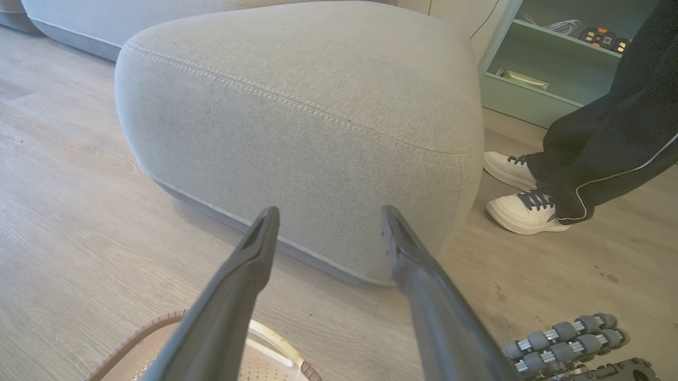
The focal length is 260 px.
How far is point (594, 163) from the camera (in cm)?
57.3
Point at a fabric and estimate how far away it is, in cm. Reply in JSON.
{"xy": [300, 105], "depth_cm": 29.4}
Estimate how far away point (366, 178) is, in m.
0.290
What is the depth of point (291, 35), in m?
0.376
